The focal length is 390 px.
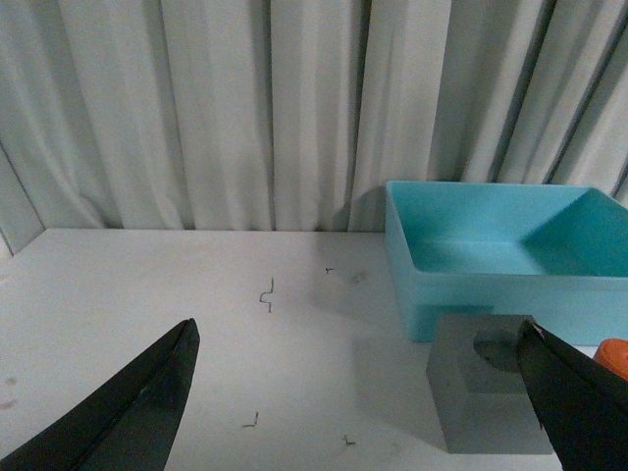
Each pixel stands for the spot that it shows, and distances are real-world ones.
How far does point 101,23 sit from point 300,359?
46.1 cm

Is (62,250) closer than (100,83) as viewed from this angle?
No

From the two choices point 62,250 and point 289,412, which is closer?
point 289,412

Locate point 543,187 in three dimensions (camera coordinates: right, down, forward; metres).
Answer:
(0.345, -0.080, 0.584)

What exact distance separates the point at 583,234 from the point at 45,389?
0.727 metres

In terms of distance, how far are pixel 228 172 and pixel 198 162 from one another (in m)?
0.045

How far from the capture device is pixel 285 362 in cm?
42.3

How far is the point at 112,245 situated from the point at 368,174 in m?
0.417

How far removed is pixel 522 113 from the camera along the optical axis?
1.810 ft

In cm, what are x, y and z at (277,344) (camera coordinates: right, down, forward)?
(-4.1, 11.8, 44.6)

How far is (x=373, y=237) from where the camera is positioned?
64.3 cm

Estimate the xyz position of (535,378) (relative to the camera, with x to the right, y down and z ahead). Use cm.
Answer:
(5.3, 3.2, 9.2)

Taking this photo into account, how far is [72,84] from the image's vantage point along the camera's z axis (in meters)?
0.524

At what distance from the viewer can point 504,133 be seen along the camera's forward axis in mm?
574

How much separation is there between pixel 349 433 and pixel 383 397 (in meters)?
0.052

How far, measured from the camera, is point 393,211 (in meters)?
0.513

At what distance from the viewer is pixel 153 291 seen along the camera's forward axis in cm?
52.3

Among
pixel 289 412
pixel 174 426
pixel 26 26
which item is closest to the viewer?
pixel 174 426

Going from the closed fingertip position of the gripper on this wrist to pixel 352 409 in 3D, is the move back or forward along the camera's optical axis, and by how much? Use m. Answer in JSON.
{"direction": "forward", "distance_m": 0.273}

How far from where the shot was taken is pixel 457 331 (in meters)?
0.351

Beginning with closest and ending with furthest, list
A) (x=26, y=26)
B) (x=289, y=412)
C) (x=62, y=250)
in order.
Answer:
(x=289, y=412) → (x=26, y=26) → (x=62, y=250)

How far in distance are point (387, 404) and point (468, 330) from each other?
0.354 feet

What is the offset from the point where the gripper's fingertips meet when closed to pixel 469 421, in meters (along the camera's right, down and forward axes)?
(0.115, 0.122, 0.209)

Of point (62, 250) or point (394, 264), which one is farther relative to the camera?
point (62, 250)

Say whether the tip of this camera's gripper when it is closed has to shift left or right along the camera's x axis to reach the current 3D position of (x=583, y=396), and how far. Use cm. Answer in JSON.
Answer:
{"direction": "right", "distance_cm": 4.5}

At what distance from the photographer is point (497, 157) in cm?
59.4

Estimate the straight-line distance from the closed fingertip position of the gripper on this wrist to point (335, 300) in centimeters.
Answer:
41.3
